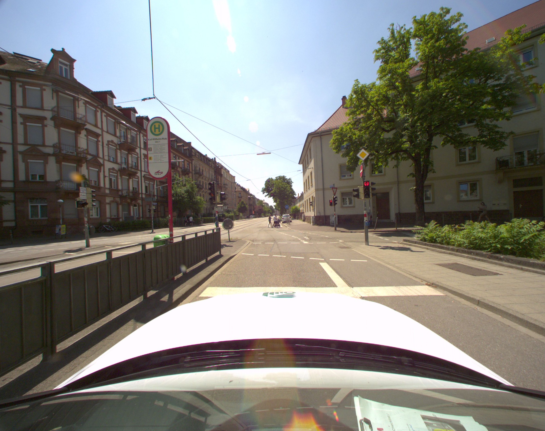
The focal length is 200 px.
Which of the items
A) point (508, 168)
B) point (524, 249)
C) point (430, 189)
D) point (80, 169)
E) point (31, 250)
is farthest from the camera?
point (80, 169)

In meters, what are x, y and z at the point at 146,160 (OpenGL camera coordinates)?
(-2.90, 1.19, -4.56)

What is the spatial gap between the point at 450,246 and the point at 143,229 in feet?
102

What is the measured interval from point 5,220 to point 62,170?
6.43 meters

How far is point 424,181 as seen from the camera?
60.9 ft

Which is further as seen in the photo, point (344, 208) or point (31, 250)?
point (344, 208)

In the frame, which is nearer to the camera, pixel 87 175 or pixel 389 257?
pixel 389 257

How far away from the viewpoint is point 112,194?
88.2 feet

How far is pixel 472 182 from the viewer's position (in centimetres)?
1672

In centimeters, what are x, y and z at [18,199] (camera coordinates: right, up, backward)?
(-2499, 137, -1978)

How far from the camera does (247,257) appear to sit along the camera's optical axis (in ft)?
24.6

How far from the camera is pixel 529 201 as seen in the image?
14873 millimetres

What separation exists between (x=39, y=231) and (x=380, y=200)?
34516 millimetres

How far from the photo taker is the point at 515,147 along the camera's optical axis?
1520 centimetres

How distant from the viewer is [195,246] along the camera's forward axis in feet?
18.3

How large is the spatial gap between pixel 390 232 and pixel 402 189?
6.87 metres

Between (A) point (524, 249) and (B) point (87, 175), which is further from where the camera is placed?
(B) point (87, 175)

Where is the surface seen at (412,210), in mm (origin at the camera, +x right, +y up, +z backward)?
(12775, 342, -19190)

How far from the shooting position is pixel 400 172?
64.5ft

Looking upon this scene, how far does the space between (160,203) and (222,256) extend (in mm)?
36121

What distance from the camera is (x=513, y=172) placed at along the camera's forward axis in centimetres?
1517

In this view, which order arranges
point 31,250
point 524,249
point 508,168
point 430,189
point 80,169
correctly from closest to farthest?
point 524,249, point 31,250, point 508,168, point 430,189, point 80,169

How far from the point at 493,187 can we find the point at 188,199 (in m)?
37.9
